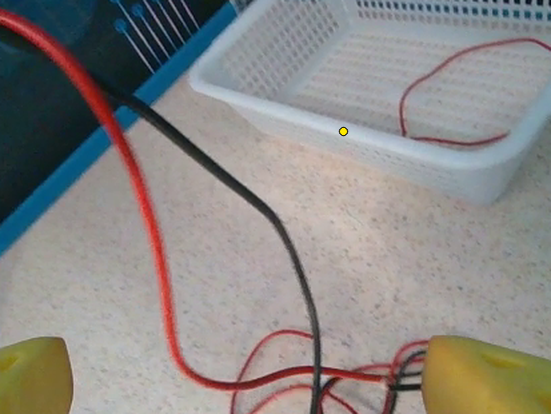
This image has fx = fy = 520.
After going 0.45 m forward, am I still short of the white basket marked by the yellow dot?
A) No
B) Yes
A
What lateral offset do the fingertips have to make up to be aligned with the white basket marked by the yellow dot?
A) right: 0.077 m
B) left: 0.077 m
A
